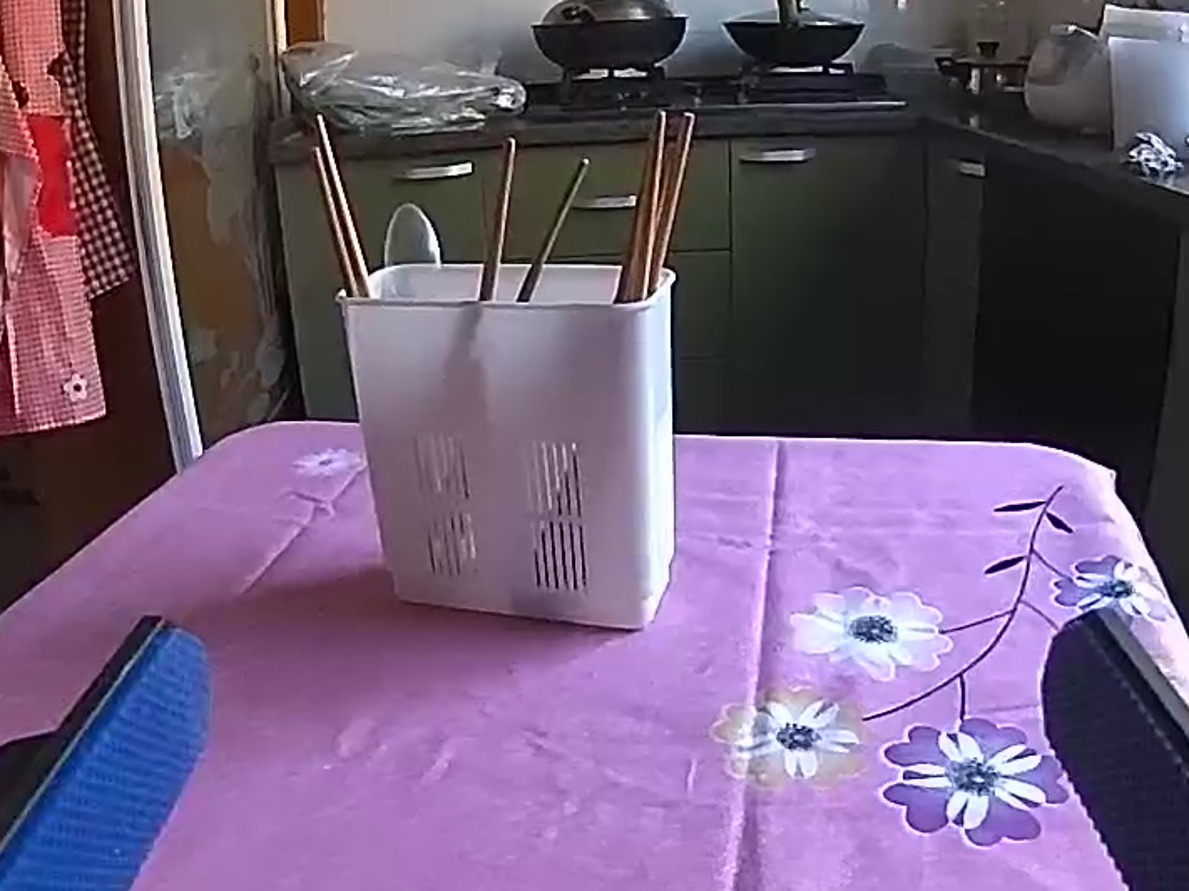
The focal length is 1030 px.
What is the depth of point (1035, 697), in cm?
39.4
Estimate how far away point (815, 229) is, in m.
1.996
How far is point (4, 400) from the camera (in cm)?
127.5
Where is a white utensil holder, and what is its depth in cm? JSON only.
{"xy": [515, 425], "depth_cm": 44.5}
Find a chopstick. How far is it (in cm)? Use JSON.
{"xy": [357, 274], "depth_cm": 47.5}
